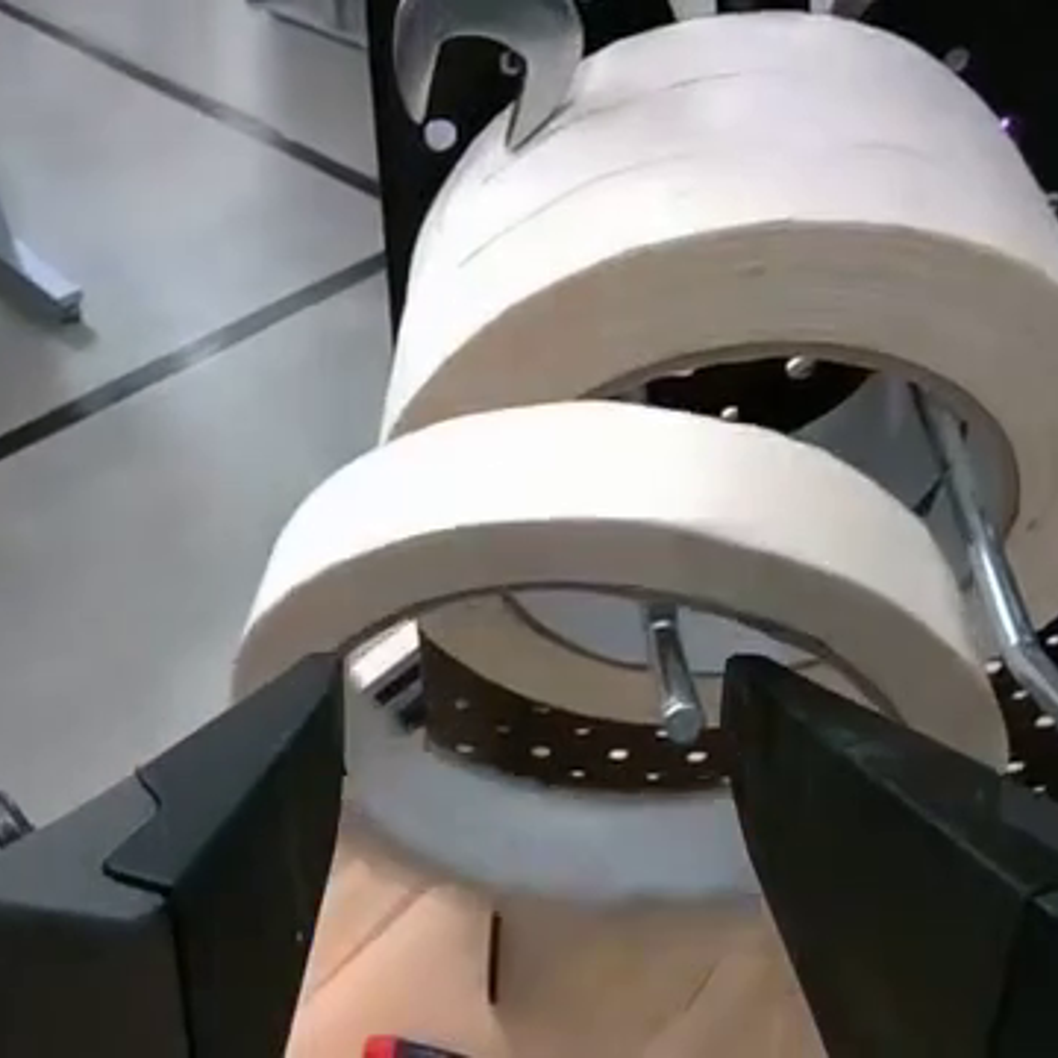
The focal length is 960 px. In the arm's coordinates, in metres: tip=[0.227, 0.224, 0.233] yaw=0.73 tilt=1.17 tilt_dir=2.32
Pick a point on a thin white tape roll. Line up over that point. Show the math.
Thin white tape roll: at (603, 530)
Where the gripper would land: (549, 703)
Error right in the picture ≈ 0.005 m
Error up in the picture ≈ 0.003 m
Picture right, in the arm's axes = (cos(yaw), sin(yaw)) = (cos(0.73), sin(0.73)) = (0.745, 0.667)
Picture up, in the arm's axes = (-sin(yaw), cos(yaw)) = (-0.667, 0.745)
Move = error right · picture right + error up · picture up = 0.005 · (0.745, 0.667) + 0.003 · (-0.667, 0.745) = (0.002, 0.006) m
Goal = tip + move = (0.227, 0.224) + (0.002, 0.006) = (0.229, 0.230) m
Distance to move = √(0.002² + 0.006²) = 0.006 m
Lined up before moving (within 0.02 m)? 0.006 < 0.02, so yes
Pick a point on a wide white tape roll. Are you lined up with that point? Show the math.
Wide white tape roll: at (780, 239)
Where the gripper would land: (549, 703)
Error right in the picture ≈ 0.031 m
Error up in the picture ≈ 0.041 m
Picture right, in the arm's axes = (cos(yaw), sin(yaw)) = (cos(0.73), sin(0.73)) = (0.745, 0.667)
Picture up, in the arm's axes = (-sin(yaw), cos(yaw)) = (-0.667, 0.745)
Move = error right · picture right + error up · picture up = 0.031 · (0.745, 0.667) + 0.041 · (-0.667, 0.745) = (-0.004, 0.051) m
Goal = tip + move = (0.227, 0.224) + (-0.004, 0.051) = (0.223, 0.275) m
Distance to move = √((-0.004)² + 0.051²) = 0.051 m
Lined up (within 0.02 m)? 0.051 ≥ 0.02, so no
